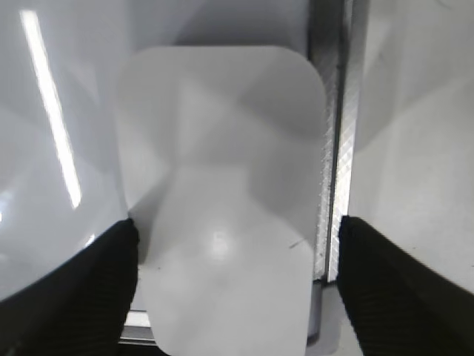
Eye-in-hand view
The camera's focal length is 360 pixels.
Question: What translation, sideways and vertical only, points the jaws at the eraser? Reply in plain English.
Answer: I'd say 0.4 cm to the left and 1.7 cm up.

